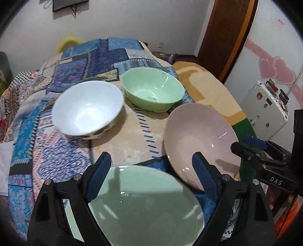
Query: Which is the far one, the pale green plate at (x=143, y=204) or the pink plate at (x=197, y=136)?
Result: pink plate
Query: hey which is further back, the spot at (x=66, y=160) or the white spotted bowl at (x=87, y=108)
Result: white spotted bowl at (x=87, y=108)
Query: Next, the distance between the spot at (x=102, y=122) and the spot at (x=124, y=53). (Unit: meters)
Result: 0.403
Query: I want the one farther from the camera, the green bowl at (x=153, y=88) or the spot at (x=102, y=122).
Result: green bowl at (x=153, y=88)
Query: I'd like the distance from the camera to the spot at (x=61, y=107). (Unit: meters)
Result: 0.179
